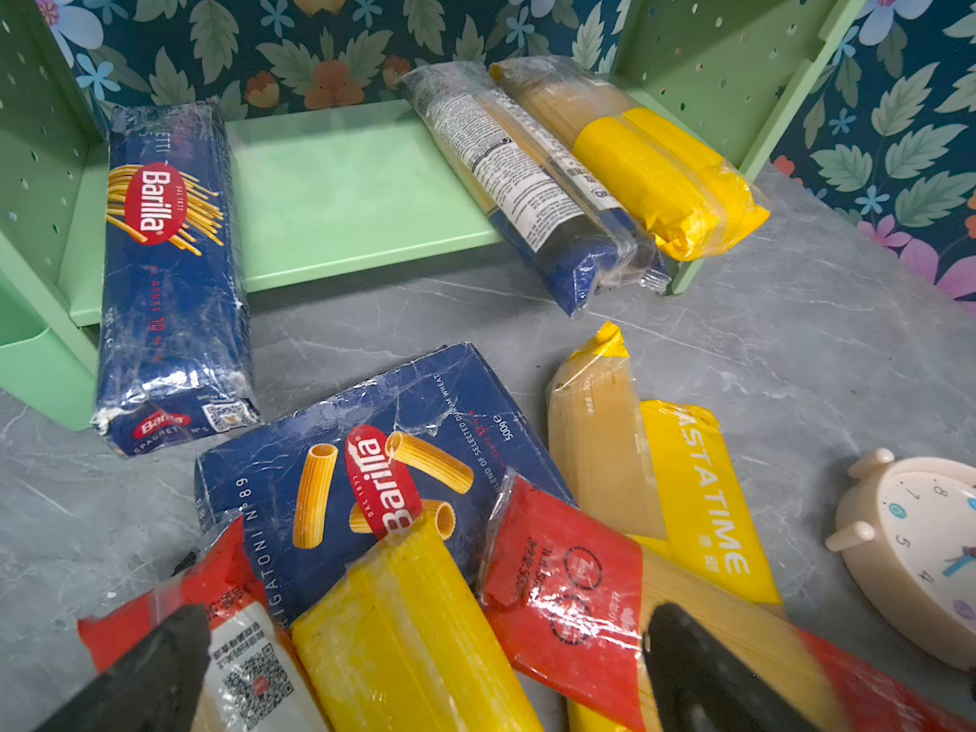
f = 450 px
<question>Hand placement for shoving the round beige alarm clock near (962, 563) toward the gripper: left or right side of it, from the camera's view?</question>
<answer>right</answer>
<question>Which half of a mirrored copy of this photo contains the long Barilla spaghetti box near (173, 387), right or left?</question>
<answer>right</answer>
<question>To line up the gripper with the round beige alarm clock near (962, 563), which way, left or right, should the round beige alarm clock near (962, 563) be moved in the camera's view?</question>
<answer>left</answer>
